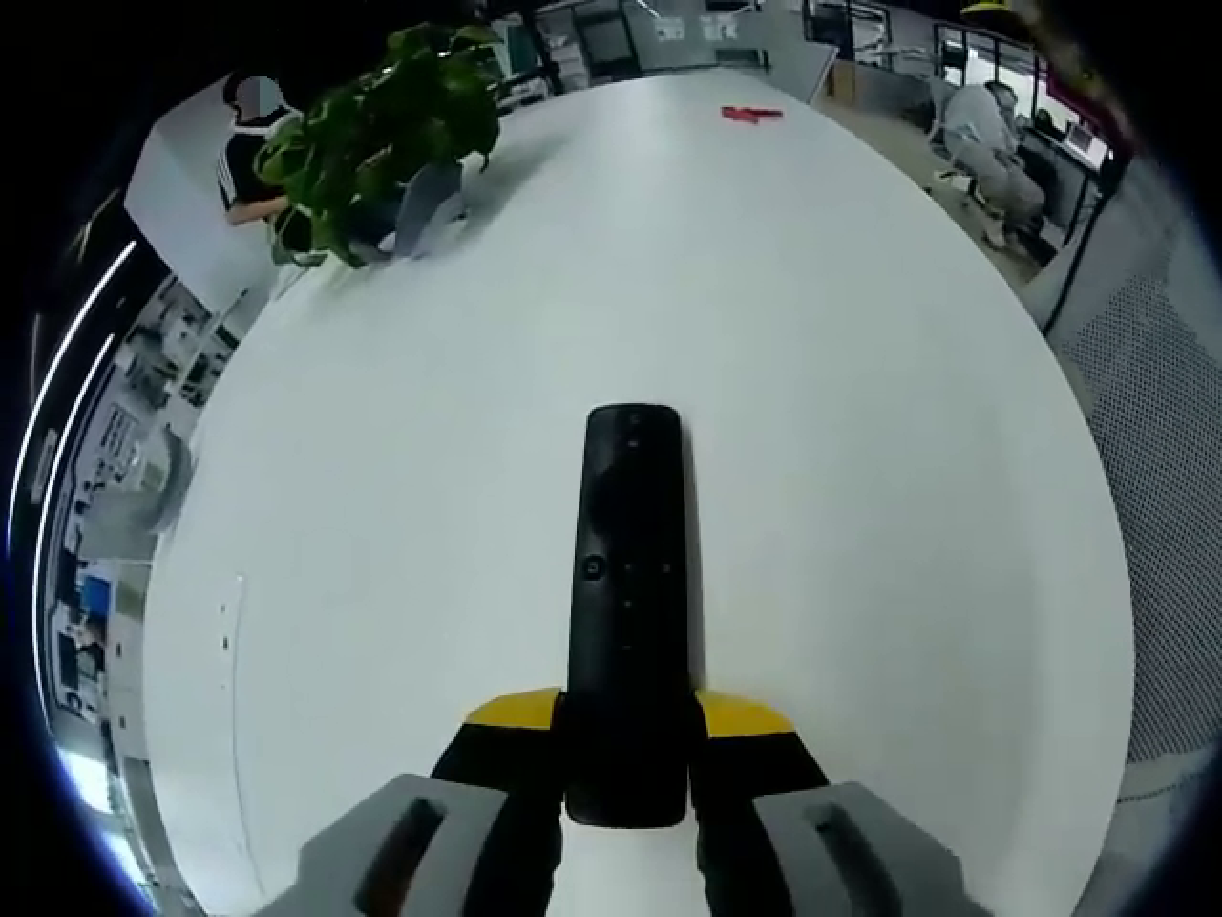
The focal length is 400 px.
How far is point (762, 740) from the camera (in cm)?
7.4
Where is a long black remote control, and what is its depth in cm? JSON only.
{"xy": [625, 707], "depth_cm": 10.4}
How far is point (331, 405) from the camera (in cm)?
24.6
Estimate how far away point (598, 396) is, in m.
0.18
